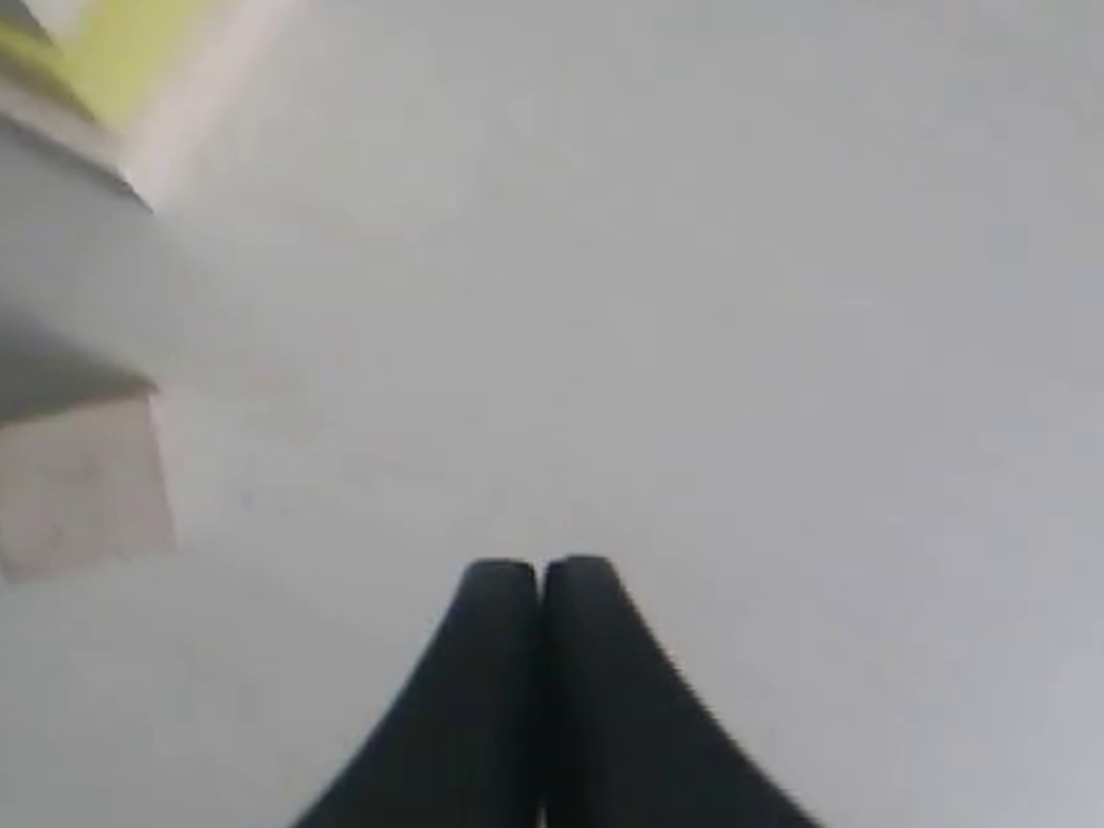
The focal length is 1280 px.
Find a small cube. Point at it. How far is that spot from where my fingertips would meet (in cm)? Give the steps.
Where the fingertips would meet: at (540, 658), depth: about 12.0 cm
Small cube: at (74, 477), depth: about 29.9 cm
Forward = object depth - fingertip depth = 29.9 - 12.0 = 17.9 cm
Right of the fingertips: about -10.6 cm
Down from the fingertips: about 0.8 cm
Total distance = sqrt(forward^2 + right^2 + down^2) = sqrt(17.9^2 + (-10.6)^2 + 0.8^2) = 20.8 cm
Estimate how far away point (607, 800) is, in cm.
7.8
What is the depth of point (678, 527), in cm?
36.6
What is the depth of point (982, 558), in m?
0.38
